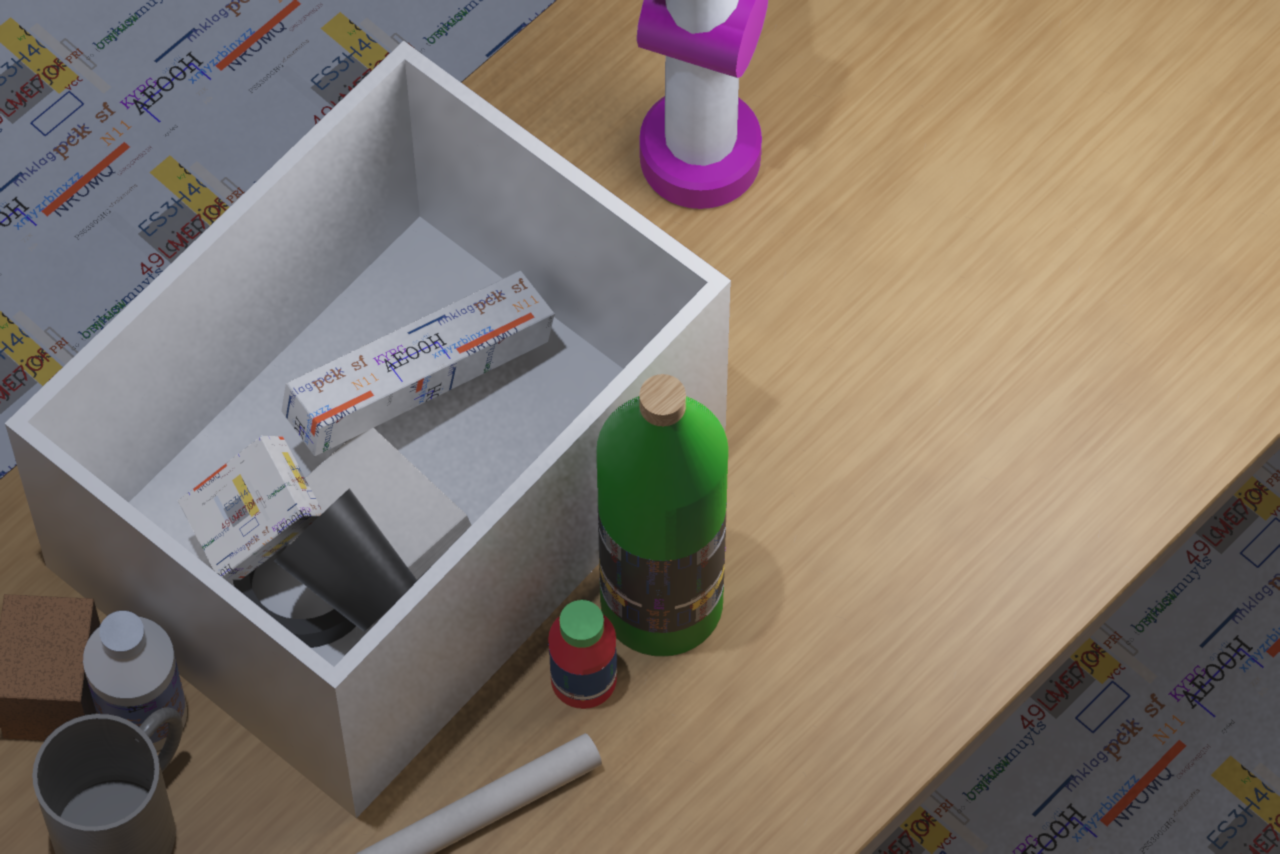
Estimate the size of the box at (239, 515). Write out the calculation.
Real size ≈ 9.0 cm
Opposite edges: (201, 545), (300, 470)
Size in pixels = √((300 - 201)² + (545 - 470)²) = 124 px
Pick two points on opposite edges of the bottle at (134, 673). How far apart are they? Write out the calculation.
Real size ≈ 6.1 cm
Opposite edges: (89, 684), (176, 663)
Size in pixels = √((176 - 89)² + (684 - 663)²) = 89 px
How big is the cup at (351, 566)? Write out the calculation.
Real size ≈ 7.8 cm
Opposite edges: (311, 524), (389, 606)
Size in pixels = √((389 - 311)² + (606 - 524)²) = 113 px
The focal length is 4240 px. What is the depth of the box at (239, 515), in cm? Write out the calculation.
Depth = focal length · real size / size in pixels = 4240 · 9.0 / 124 = 307.7 cm
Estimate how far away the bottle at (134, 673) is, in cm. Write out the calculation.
Depth = focal length · real size / size in pixels = 4240 · 6.1 / 89 = 290.6 cm
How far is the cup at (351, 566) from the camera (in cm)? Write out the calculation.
Depth = focal length · real size / size in pixels = 4240 · 7.8 / 113 = 292.7 cm
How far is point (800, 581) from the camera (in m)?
3.029
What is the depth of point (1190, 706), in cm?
386.7
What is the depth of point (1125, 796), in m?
3.826
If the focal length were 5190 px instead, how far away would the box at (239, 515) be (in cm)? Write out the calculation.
Depth = focal length · real size / size in pixels = 5190 · 9.0 / 124 = 376.7 cm
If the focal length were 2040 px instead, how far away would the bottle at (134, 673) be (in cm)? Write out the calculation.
Depth = focal length · real size / size in pixels = 2040 · 6.1 / 89 = 139.8 cm
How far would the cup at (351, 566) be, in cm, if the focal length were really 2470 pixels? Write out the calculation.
Depth = focal length · real size / size in pixels = 2470 · 7.8 / 113 = 170.5 cm
